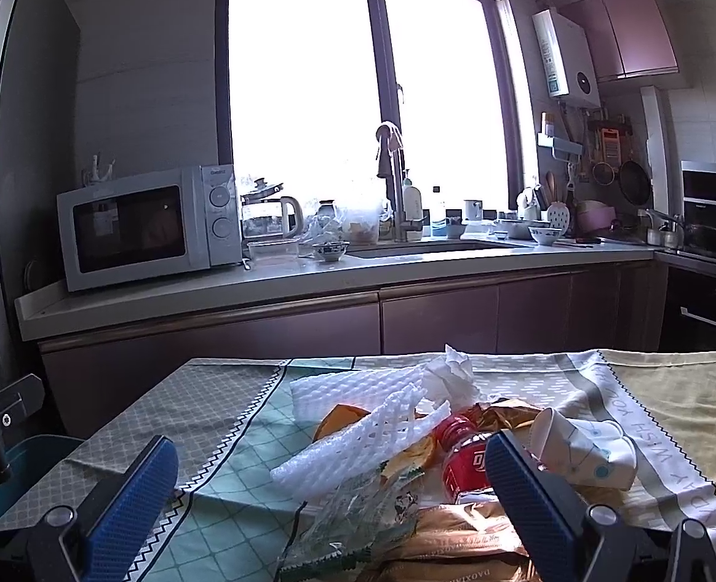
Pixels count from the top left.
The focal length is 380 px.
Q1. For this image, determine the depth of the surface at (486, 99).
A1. Looks like 168.3 cm.

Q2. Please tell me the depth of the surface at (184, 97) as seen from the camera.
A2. The surface at (184, 97) sits about 107.0 cm away.

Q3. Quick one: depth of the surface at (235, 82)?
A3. Looks like 124.7 cm.

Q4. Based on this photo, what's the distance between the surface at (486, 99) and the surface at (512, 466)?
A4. ~200.0 cm

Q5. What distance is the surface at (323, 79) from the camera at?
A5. I'd say 136.6 cm.

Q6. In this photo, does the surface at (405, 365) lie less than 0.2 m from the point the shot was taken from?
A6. no

